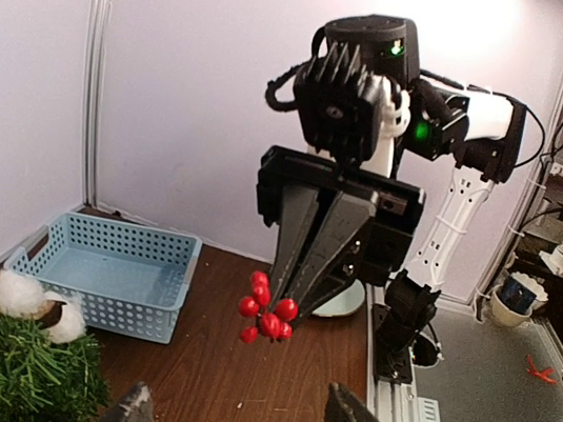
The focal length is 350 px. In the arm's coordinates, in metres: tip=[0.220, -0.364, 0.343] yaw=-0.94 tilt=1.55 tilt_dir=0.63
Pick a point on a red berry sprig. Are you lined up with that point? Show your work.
Red berry sprig: pixel (274, 327)
Spot straight below the gripper: below the picture
Gap right in the picture ≈ 0.018 m
Gap up in the picture ≈ 0.051 m
Picture right, in the arm's axes = (cos(yaw), sin(yaw)) = (cos(-0.94), sin(-0.94)) = (0.590, -0.808)
Picture up, in the arm's axes = (-sin(yaw), cos(yaw)) = (0.808, 0.590)
Move = gap right * picture right + gap up * picture up = 0.018 * (0.590, -0.808) + 0.051 * (0.808, 0.590) = (0.052, 0.016) m
Target = tip + move = (0.220, -0.364) + (0.052, 0.016) = (0.272, -0.348) m
Distance to move = sqrt(0.052^2 + 0.016^2) = 0.054 m
Lined up (within 0.02 m)? 0.054 >= 0.02, so no
